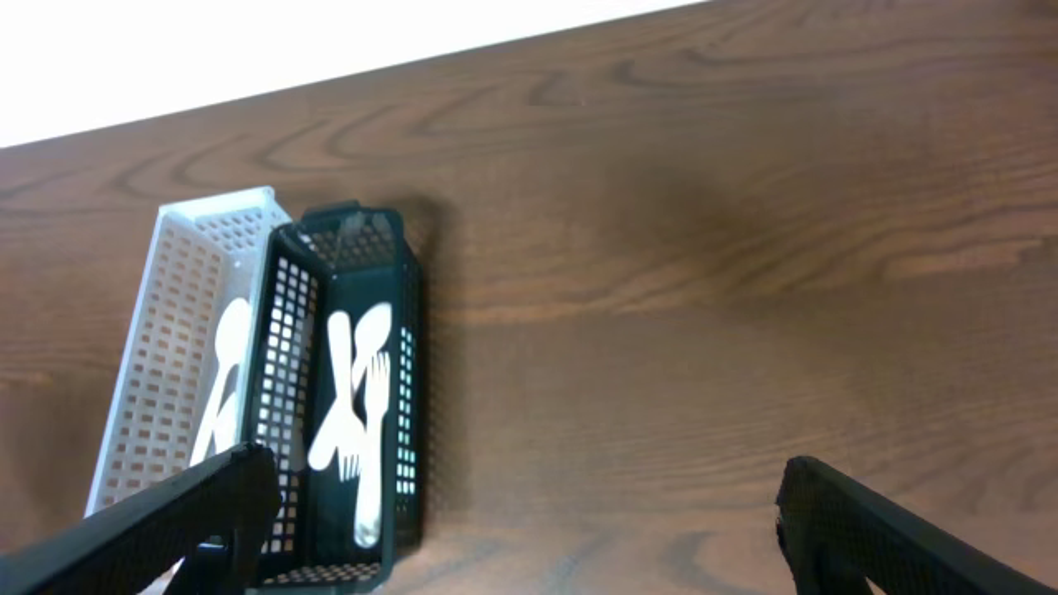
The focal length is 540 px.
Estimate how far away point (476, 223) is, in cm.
53.5
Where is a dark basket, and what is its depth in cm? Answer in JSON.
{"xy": [339, 265], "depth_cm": 52.3}
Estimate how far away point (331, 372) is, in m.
0.498
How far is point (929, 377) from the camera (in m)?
0.403
